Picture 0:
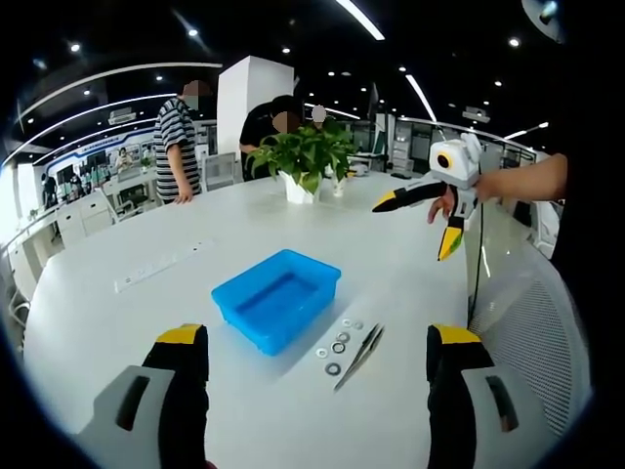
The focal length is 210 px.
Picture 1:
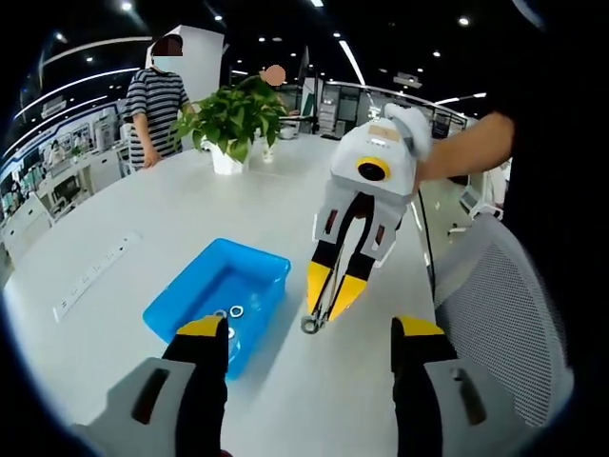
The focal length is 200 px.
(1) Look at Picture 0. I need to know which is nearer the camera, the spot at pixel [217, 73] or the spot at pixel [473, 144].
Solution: The spot at pixel [473, 144].
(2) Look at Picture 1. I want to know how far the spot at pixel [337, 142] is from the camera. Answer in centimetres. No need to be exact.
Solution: 140 cm.
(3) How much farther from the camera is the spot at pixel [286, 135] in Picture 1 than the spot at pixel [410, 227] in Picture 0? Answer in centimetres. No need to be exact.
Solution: 64 cm.
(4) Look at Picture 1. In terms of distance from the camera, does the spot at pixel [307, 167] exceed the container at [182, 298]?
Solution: Yes.
